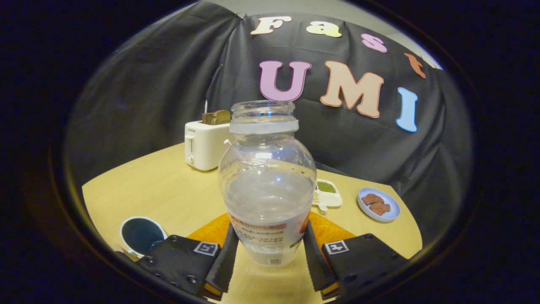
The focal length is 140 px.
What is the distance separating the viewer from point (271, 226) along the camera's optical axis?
7.4 cm

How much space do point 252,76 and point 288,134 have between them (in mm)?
887

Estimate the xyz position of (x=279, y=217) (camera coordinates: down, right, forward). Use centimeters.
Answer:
(4.0, 0.3, 7.3)

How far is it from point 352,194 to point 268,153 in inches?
18.51

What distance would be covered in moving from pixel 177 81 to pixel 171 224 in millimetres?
886

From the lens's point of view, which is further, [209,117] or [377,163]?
[377,163]

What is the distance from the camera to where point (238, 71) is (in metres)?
0.756

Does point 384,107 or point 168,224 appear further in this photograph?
point 384,107

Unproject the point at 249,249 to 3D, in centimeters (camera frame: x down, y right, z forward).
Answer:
(9.3, -2.1, 9.5)

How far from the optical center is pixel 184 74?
59.0 centimetres

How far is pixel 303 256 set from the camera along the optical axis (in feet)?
0.609

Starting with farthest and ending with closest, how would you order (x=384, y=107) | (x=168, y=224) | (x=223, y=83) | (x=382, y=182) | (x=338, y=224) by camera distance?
1. (x=223, y=83)
2. (x=382, y=182)
3. (x=384, y=107)
4. (x=338, y=224)
5. (x=168, y=224)

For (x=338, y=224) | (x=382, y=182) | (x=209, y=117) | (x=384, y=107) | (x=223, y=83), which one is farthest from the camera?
(x=223, y=83)

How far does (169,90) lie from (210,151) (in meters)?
0.637

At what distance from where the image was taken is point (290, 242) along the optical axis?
0.088m

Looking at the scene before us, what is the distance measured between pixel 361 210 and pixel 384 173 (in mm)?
450

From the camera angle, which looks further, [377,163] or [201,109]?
[201,109]

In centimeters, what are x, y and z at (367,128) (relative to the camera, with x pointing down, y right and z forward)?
(-17.3, 49.5, 59.3)

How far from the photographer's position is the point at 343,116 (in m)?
0.628

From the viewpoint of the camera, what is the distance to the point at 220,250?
0.218ft

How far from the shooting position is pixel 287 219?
0.075 metres

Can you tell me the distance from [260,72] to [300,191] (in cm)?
89.9

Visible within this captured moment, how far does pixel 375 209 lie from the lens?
32.9 centimetres
